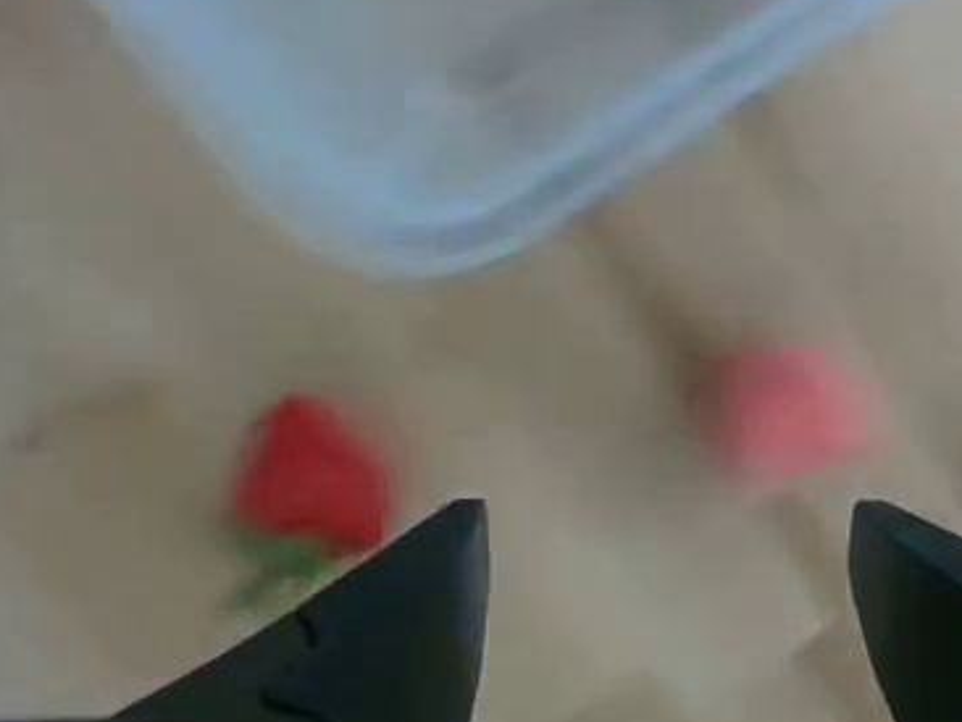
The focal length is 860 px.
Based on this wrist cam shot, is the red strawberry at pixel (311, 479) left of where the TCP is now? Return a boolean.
True
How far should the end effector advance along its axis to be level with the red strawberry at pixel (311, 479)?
Around 54 millimetres forward.
